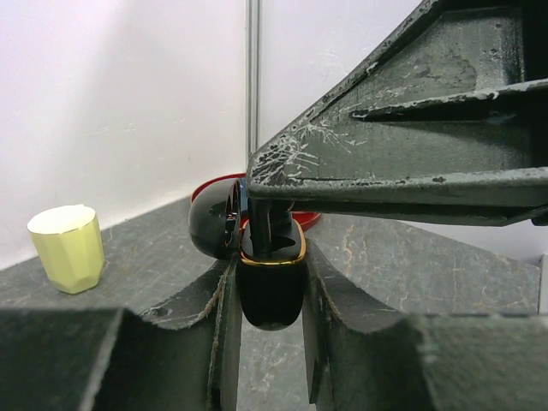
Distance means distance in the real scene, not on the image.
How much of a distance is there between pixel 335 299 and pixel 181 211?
2.270ft

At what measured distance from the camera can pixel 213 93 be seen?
825 millimetres

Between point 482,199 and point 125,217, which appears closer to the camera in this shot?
point 482,199

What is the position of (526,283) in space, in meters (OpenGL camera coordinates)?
(0.417, -0.130, -0.560)

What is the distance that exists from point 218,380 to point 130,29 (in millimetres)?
714

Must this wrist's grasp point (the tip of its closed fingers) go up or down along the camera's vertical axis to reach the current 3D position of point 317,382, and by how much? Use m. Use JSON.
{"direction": "down", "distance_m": 0.027}

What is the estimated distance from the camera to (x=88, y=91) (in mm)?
597

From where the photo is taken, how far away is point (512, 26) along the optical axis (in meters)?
0.091

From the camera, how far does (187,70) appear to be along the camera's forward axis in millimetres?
748

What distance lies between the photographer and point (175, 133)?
30.43 inches

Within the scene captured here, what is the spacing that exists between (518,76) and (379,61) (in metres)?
0.036

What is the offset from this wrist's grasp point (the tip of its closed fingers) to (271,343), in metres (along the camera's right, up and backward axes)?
(-0.009, -0.158, -0.281)

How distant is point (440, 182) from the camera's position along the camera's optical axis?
0.079 metres

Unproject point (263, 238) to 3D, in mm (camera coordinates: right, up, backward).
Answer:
(-5, -10, -110)

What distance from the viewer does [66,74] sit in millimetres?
562

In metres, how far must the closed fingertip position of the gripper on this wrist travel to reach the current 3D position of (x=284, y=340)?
0.325

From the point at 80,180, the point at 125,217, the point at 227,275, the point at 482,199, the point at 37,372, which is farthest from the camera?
the point at 125,217

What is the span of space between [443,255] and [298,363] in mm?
374

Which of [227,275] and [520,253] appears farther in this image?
[520,253]

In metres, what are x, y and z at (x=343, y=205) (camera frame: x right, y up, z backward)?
(0.021, 0.000, -0.109)

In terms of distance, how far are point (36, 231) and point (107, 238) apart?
0.658 ft

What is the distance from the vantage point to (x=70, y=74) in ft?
1.860

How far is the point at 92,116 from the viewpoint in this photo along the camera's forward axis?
0.616 m

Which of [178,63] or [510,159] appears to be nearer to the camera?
[510,159]

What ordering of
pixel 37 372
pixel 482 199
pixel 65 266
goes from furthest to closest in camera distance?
pixel 65 266 → pixel 482 199 → pixel 37 372

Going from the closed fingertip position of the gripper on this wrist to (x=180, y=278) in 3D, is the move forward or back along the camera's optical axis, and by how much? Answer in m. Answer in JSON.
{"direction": "forward", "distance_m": 0.388}

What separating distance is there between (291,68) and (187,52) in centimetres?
25.0
